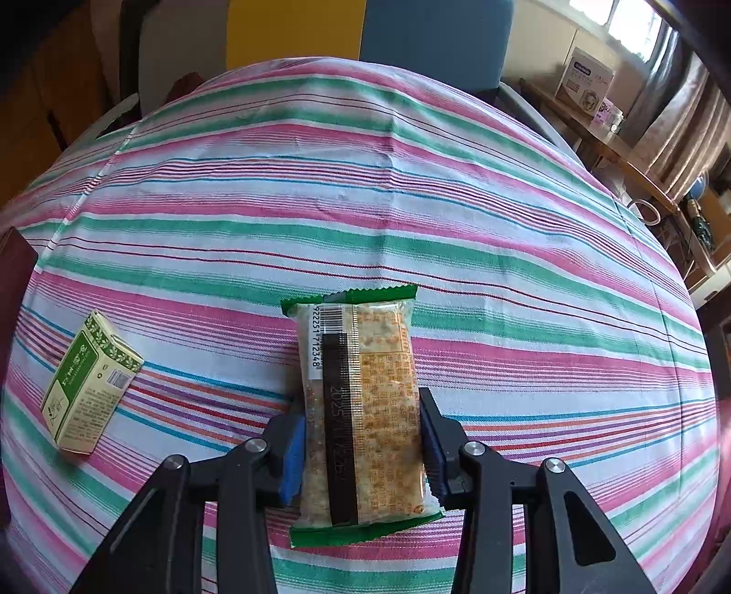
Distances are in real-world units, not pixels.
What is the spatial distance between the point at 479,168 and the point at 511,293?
12.0 cm

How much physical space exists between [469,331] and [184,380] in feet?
0.44

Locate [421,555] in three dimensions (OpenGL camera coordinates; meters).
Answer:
(0.023, -0.094, -0.081)

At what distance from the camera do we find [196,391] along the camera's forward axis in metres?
0.10

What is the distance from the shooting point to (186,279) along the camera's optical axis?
4.96 inches

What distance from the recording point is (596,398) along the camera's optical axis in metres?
0.12

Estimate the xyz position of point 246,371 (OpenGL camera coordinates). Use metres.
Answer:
(-0.049, -0.022, -0.110)

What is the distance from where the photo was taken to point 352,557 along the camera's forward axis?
0.08m

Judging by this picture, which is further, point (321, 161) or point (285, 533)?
point (321, 161)

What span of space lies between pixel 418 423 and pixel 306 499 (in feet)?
0.15

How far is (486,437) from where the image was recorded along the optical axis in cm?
10.6

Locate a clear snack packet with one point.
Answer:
(361, 407)

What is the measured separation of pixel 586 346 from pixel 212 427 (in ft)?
0.67

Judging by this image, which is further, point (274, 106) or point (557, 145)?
point (557, 145)

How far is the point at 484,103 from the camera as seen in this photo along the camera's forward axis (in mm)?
212

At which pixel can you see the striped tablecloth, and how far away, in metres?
(411,206), 0.162 metres

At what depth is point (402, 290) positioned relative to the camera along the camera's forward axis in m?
0.11

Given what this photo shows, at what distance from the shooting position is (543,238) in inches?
6.53

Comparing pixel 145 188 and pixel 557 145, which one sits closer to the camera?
pixel 145 188
